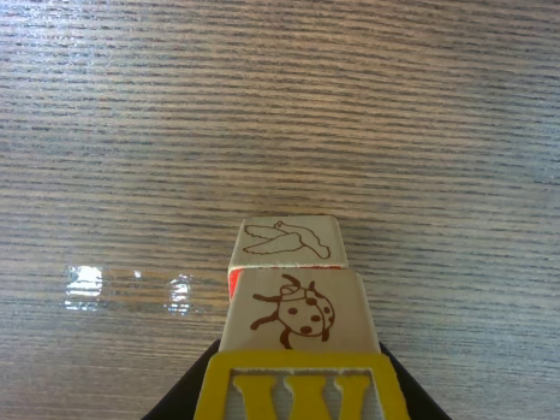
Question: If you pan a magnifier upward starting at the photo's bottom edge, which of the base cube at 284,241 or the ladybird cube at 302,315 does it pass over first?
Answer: The ladybird cube

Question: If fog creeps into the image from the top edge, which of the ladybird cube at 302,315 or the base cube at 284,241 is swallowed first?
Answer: The base cube

